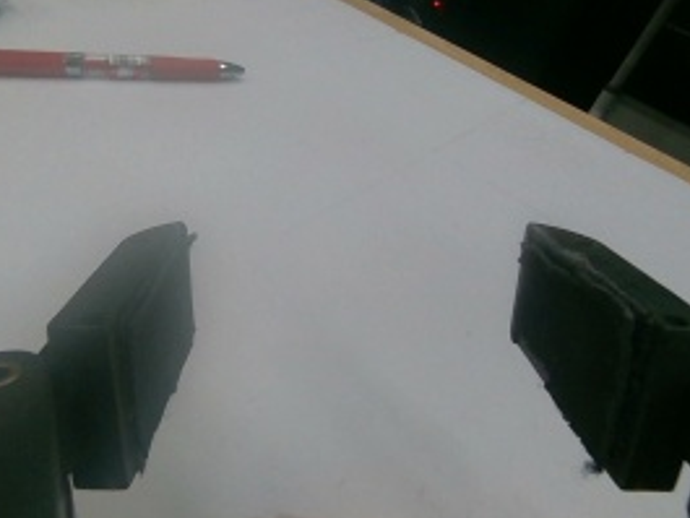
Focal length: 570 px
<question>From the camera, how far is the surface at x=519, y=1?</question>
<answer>about 1.648 m</answer>
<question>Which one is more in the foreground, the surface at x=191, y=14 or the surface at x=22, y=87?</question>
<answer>the surface at x=22, y=87</answer>
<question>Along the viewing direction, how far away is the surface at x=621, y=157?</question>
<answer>about 0.390 m</answer>
